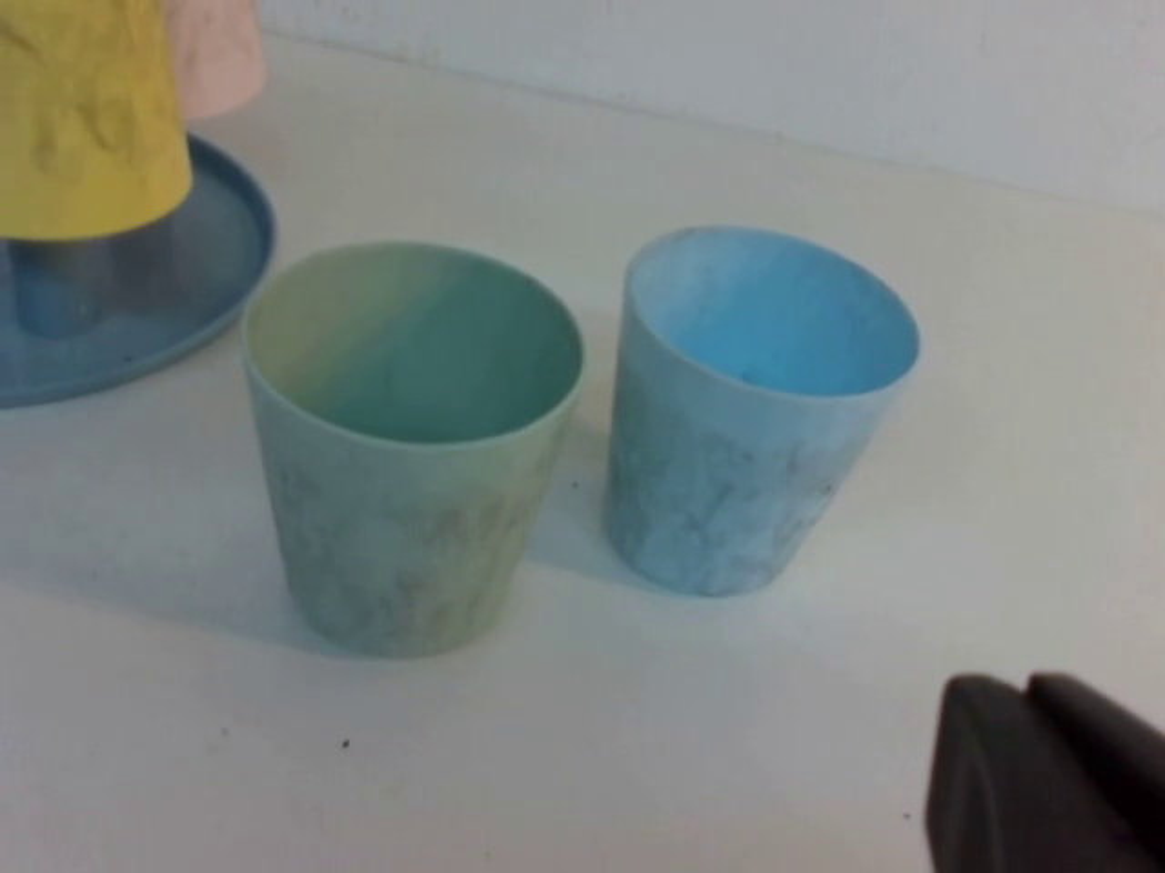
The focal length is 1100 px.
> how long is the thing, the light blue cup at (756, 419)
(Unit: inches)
4in
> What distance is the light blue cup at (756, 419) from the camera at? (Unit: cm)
27cm
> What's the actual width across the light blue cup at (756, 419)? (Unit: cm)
7cm
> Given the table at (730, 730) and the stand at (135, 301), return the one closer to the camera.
The table
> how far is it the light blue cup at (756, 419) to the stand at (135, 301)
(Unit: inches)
9in
